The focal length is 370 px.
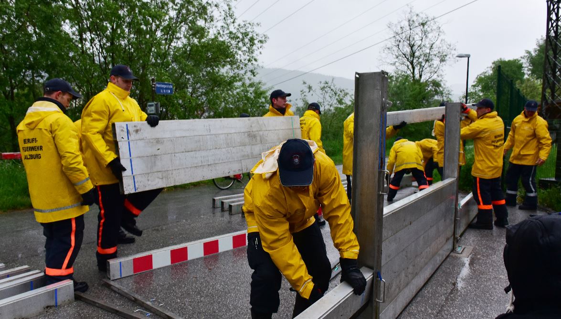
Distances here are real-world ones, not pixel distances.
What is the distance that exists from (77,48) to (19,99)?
300 centimetres

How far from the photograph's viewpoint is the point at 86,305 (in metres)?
3.40

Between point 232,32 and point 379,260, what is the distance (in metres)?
13.2

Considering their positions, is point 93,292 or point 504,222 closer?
point 93,292

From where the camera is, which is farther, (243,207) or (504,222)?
(504,222)

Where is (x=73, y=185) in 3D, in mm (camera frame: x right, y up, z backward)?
(-2064, -259, -3693)

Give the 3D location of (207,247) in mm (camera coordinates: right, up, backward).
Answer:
(-893, -1084, -4562)

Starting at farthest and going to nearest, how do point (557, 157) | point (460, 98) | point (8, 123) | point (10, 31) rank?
point (460, 98) > point (8, 123) > point (10, 31) > point (557, 157)

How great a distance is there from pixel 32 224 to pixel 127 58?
674 centimetres

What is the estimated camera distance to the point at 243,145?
16.6 ft

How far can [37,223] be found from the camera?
6215 mm

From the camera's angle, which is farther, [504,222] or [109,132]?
[504,222]

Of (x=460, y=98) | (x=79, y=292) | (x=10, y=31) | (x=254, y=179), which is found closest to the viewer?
(x=254, y=179)

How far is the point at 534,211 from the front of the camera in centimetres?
691

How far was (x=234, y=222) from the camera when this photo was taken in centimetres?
623

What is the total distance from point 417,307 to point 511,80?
6852mm

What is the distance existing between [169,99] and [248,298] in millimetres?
9372

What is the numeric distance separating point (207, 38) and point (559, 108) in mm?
11831

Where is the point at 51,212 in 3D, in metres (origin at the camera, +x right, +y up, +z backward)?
(-2.19, -0.51, -3.54)

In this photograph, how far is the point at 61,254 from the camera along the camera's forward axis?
140 inches

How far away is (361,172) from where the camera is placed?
2.61m

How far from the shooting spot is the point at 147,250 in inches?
191

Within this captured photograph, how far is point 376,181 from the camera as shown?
2523 millimetres
